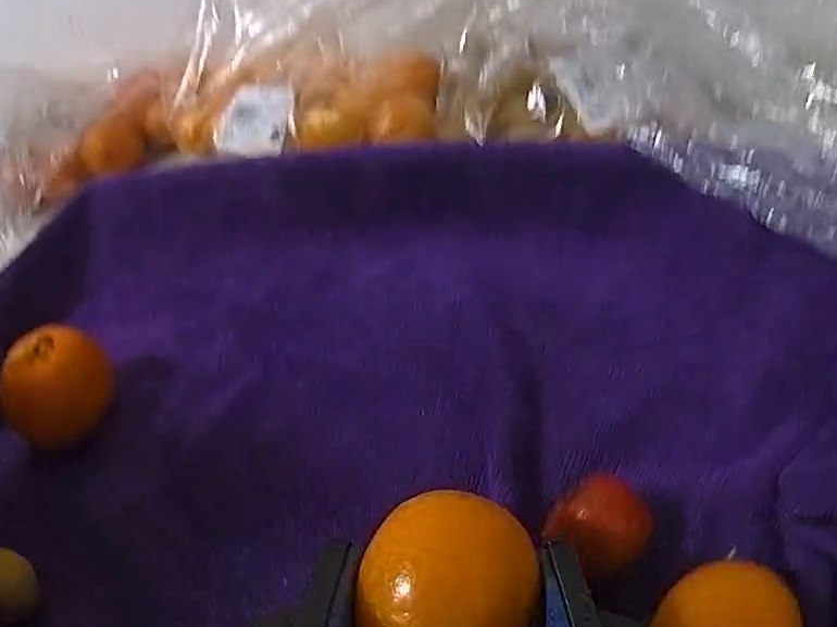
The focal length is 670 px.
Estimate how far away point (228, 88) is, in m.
0.334
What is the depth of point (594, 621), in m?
0.092
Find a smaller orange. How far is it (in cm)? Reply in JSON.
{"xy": [57, 378], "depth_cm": 19.1}
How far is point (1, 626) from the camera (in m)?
0.150
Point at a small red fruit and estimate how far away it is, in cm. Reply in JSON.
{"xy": [600, 515], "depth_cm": 13.5}
